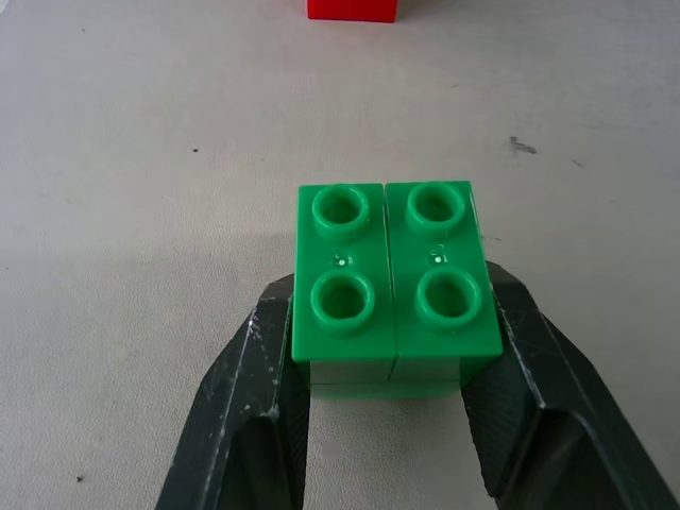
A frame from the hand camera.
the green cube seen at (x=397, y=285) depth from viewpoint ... 7.1 centimeters
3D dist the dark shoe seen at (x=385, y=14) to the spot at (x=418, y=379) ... can't see any dark shoe
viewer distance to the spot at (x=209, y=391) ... 6.8 centimeters
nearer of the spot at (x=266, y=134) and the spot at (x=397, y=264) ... the spot at (x=397, y=264)
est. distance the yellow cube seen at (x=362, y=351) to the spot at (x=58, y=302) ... no yellow cube in this image
